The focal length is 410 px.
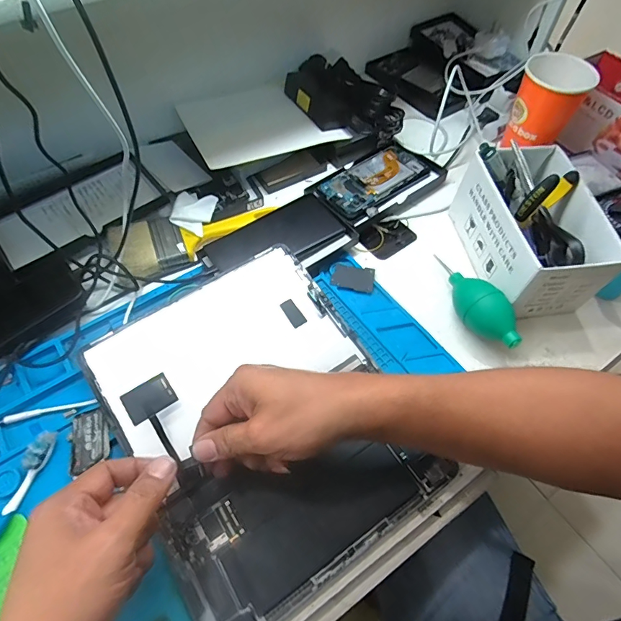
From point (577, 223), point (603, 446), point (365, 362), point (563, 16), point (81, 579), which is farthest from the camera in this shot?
point (563, 16)

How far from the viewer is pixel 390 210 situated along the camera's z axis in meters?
0.544

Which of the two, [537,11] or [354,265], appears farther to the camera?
[537,11]

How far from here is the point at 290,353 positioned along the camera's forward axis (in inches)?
16.67

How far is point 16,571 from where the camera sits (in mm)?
241

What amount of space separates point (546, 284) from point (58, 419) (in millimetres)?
488

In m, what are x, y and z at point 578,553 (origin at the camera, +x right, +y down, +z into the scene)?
(0.649, 0.589, 0.999)

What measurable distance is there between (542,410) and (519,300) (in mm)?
175

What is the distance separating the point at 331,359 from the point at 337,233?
0.171 meters

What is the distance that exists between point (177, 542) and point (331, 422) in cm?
17.9

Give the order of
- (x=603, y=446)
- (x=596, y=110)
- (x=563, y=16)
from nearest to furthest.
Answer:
1. (x=603, y=446)
2. (x=596, y=110)
3. (x=563, y=16)

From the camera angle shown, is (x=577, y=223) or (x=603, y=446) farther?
(x=577, y=223)

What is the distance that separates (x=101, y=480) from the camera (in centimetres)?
29.6

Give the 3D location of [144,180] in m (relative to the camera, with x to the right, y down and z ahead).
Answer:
(-0.218, -0.171, 0.541)

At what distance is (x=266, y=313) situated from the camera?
0.435m

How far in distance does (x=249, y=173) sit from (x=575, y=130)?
0.479m

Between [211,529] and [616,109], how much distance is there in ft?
2.294

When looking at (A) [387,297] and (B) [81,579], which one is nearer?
(B) [81,579]

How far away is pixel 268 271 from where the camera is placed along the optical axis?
1.492 feet

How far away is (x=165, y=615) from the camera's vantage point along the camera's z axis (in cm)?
31.7

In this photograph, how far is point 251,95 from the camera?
25.06 inches

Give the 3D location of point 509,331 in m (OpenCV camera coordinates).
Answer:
(0.199, 0.020, 0.412)

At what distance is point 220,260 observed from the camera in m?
0.470
